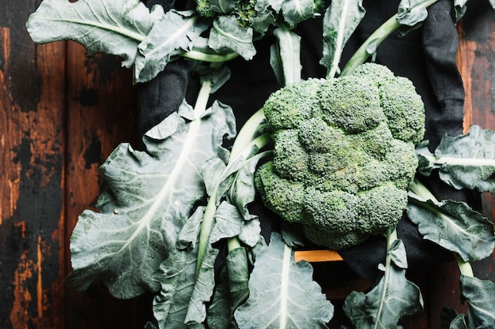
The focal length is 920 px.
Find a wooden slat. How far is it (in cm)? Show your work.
Location: (317, 256)
Edges: (294, 255), (341, 257)
Size in the image = sqrt((341 - 294)^2 + (257 - 255)^2) = 47 px
Real size: about 4.7 cm
Distance = focal length * real size / size in the image = 920 * 4.7 / 47 = 92.0 cm
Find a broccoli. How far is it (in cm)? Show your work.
Location: (343, 155)
Edges: (305, 233), (384, 66)
Size in the image = sqrt((384 - 305)^2 + (233 - 66)^2) = 185 px
Real size: about 17.8 cm
Distance = focal length * real size / size in the image = 920 * 17.8 / 185 = 88.5 cm
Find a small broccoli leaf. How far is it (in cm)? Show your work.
Location: (145, 204)
Edges: (85, 288), (214, 103)
Size in the image = sqrt((214 - 85)^2 + (288 - 103)^2) = 226 px
Real size: about 22.2 cm
Distance = focal length * real size / size in the image = 920 * 22.2 / 226 = 90.4 cm
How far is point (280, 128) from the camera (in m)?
0.894
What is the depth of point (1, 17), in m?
1.004
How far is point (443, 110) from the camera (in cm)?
93.7
